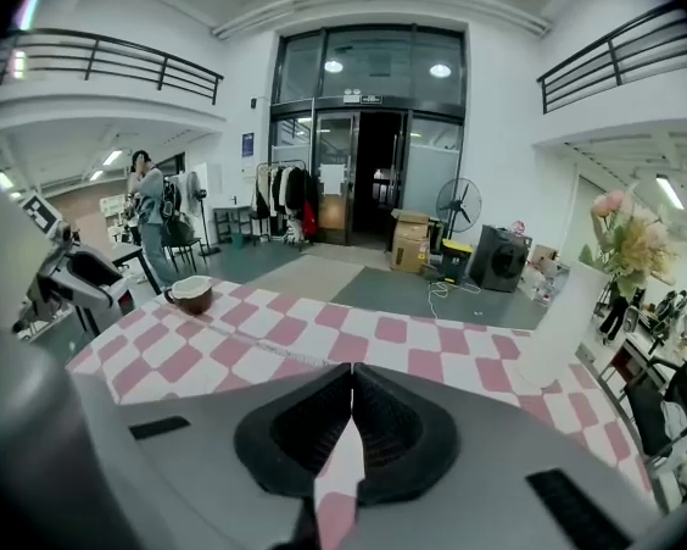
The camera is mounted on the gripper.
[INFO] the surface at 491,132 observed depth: 183 cm
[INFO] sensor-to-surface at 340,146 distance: 279 cm
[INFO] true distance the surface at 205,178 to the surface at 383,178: 340 cm
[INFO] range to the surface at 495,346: 31 cm
